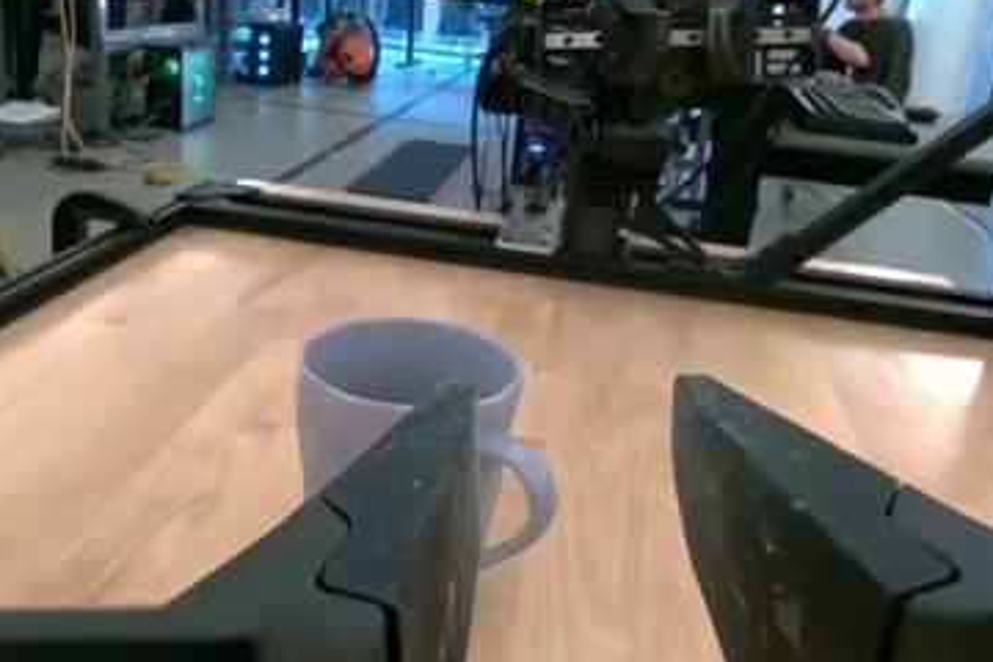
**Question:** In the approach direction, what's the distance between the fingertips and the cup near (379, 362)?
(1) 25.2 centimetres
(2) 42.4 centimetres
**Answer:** (1)

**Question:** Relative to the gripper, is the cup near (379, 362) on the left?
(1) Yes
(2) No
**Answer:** (1)

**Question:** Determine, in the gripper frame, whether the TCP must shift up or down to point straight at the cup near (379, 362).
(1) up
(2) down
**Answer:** (2)

